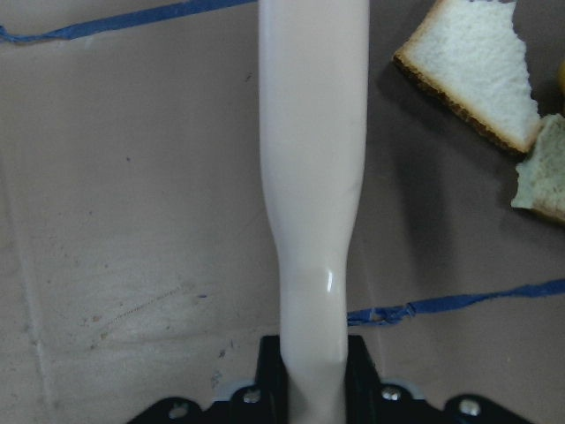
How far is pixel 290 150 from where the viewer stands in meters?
0.14

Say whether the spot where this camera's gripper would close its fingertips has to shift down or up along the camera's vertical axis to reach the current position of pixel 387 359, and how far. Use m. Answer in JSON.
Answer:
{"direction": "down", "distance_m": 0.047}

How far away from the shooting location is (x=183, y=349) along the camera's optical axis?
305 mm

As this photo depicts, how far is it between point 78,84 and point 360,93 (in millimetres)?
247

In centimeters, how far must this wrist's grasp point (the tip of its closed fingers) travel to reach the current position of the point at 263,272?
14.2

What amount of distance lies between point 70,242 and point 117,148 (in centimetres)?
7.9

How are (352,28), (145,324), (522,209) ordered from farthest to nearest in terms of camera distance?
(145,324) > (522,209) > (352,28)

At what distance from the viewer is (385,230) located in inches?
11.48

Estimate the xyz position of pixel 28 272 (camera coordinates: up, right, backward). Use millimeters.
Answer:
(-45, -195, -311)

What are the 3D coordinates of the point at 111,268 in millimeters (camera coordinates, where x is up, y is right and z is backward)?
(-41, -129, -306)

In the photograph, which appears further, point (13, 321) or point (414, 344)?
point (13, 321)

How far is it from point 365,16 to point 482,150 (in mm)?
183

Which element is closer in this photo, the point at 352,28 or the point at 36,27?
the point at 352,28

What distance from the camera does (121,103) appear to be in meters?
0.30

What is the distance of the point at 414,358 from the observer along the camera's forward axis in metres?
0.29

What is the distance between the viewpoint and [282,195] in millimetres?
142

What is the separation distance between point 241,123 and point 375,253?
13.4 cm

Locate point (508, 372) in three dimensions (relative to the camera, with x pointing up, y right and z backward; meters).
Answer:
(-0.112, 0.158, -0.289)

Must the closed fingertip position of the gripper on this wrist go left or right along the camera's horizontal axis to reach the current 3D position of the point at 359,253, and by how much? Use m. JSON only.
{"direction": "right", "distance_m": 0.041}

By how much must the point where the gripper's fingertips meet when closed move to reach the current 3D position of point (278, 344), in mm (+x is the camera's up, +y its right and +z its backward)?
(9, -15, 9)

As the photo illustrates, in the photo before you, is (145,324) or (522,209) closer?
(522,209)

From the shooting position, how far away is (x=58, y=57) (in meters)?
0.30

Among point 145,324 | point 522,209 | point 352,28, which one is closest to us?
point 352,28

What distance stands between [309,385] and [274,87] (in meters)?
0.10

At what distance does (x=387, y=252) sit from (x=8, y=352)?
29.8cm

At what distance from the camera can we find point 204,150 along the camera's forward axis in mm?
299

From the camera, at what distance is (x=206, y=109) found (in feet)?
0.98
